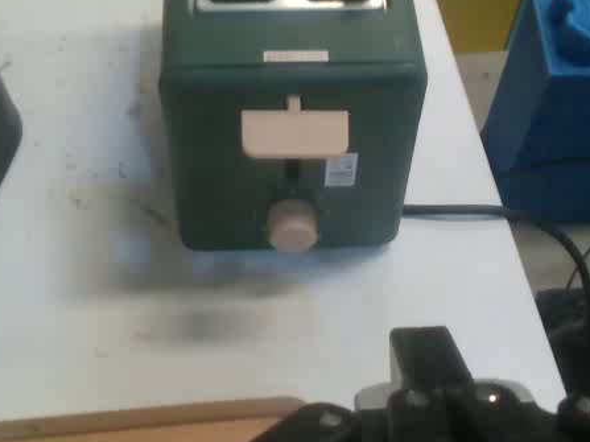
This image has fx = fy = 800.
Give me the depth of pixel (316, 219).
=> 44.4 cm.
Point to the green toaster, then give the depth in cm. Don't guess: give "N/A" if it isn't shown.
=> (289, 95), 37.0 cm
